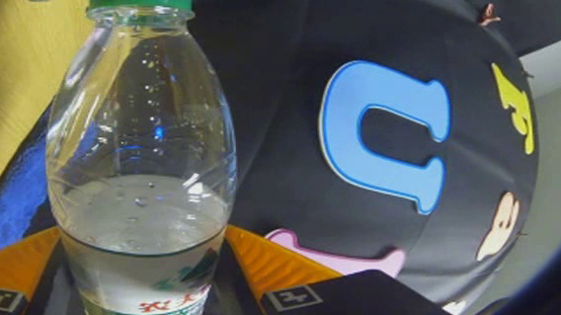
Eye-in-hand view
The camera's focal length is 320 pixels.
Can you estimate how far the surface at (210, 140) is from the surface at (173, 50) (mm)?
33
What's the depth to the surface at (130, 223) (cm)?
8.4
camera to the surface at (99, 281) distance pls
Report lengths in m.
0.092
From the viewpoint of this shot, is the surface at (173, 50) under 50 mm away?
no
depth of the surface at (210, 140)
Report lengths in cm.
9.2
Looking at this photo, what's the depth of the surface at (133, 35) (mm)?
80
